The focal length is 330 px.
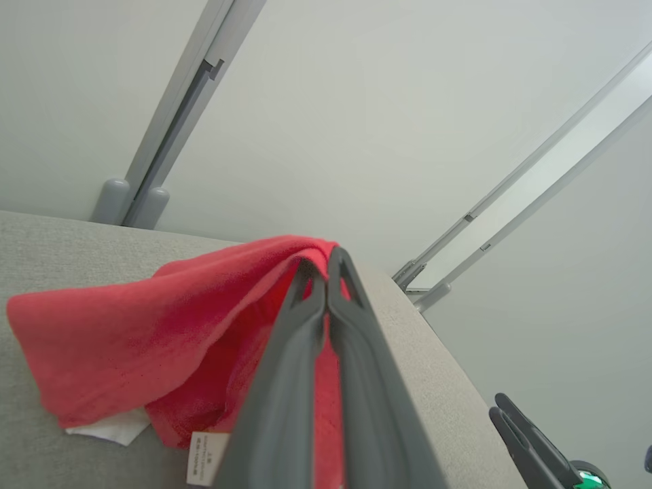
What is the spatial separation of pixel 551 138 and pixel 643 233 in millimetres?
419

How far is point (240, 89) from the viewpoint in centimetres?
54.9

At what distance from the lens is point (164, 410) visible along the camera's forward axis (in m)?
0.224

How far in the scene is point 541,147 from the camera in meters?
1.156

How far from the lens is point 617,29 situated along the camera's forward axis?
84.2 cm

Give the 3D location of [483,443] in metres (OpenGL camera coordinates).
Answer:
(0.218, -0.275, -0.457)

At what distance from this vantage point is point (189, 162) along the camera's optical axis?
2.011ft

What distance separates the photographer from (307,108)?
0.632 metres

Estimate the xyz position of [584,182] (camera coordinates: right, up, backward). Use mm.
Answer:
(864, 208, -1077)

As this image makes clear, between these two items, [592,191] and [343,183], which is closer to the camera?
[343,183]

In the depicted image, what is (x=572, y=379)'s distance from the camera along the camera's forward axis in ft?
3.367

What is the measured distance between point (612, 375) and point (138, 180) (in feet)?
4.387

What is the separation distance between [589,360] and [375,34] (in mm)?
1113

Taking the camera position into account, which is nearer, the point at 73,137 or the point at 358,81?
the point at 73,137

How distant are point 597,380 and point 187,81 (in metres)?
1.318

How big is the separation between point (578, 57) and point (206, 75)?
3.222 ft

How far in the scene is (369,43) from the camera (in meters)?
0.585

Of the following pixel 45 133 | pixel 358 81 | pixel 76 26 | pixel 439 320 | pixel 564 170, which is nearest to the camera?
pixel 76 26

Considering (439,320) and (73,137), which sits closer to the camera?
(73,137)

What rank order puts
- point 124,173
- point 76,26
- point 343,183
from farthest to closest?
point 343,183, point 124,173, point 76,26

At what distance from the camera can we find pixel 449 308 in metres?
1.354

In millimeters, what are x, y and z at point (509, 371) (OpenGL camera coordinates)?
(643, -449, -1164)

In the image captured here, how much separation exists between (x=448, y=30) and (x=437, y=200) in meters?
0.561
